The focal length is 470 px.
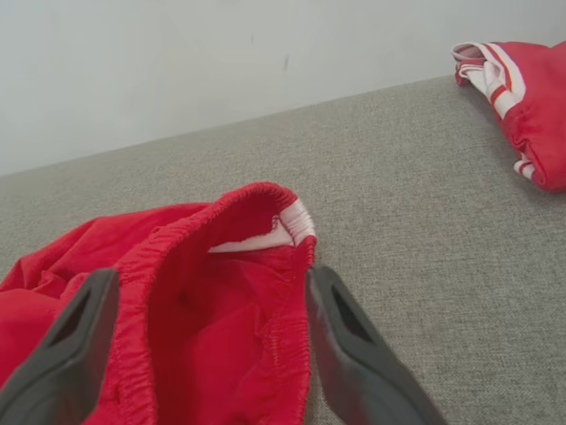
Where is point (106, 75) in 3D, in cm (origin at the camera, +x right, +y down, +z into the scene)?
(-22.0, -17.0, 56.9)

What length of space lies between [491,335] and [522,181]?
9.5 cm

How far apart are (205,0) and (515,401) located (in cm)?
48.7

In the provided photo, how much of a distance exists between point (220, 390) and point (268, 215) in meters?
0.076

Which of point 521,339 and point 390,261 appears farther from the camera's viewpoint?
point 390,261

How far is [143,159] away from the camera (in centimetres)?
38.7

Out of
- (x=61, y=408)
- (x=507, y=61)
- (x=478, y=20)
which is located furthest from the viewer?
(x=478, y=20)

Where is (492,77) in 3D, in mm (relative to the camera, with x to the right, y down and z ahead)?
(123, -80, 296)

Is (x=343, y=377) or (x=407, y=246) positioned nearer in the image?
(x=343, y=377)

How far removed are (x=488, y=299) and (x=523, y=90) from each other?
0.429ft

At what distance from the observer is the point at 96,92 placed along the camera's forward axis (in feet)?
1.909

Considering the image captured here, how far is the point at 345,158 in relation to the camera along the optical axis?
299 mm

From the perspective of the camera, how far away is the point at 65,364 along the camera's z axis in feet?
0.246

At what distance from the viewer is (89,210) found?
323mm

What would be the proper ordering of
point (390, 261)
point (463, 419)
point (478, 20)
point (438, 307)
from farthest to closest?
1. point (478, 20)
2. point (390, 261)
3. point (438, 307)
4. point (463, 419)

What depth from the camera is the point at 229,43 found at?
53.6 cm

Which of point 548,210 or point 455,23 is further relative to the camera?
point 455,23

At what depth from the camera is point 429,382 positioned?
167 mm

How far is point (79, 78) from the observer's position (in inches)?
22.58

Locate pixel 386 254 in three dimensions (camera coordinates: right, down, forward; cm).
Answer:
(4.6, 1.9, 21.9)

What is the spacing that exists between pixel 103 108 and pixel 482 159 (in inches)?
19.08

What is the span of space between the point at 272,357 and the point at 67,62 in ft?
1.735

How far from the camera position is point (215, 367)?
176mm
